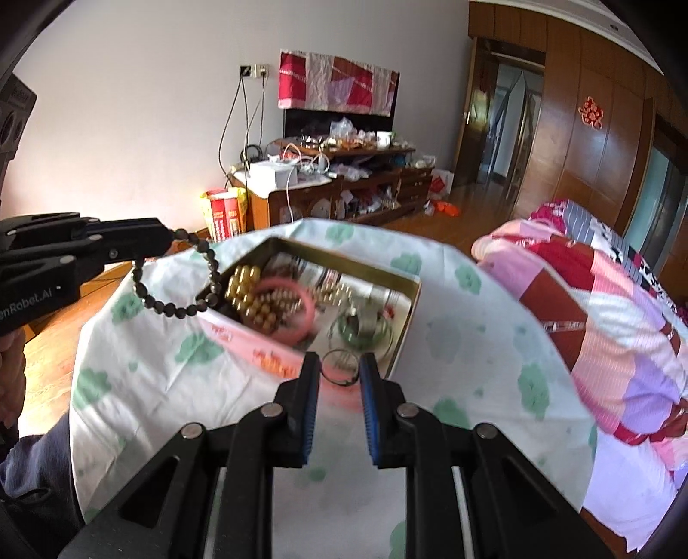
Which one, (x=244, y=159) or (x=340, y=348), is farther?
(x=244, y=159)

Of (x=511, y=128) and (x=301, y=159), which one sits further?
(x=511, y=128)

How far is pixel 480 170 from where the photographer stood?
3.27 m

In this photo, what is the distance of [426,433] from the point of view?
6.2 cm

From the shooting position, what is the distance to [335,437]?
0.625ft

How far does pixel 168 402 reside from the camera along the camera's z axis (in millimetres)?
190

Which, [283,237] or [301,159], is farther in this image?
[301,159]

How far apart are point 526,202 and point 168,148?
128.99 inches

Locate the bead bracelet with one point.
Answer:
(172, 282)

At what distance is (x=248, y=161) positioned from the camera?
1.31 m

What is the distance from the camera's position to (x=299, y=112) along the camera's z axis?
1.23 m

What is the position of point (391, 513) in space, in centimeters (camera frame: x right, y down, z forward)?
(4.2, 16.3, 14.1)

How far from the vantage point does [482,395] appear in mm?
219

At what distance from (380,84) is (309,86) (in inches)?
22.87

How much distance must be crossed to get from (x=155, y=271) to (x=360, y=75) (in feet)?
5.50

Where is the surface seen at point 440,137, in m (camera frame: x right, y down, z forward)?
(1.099, -1.634, 2.269)

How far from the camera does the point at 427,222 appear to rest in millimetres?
1939

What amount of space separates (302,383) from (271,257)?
27.7 cm
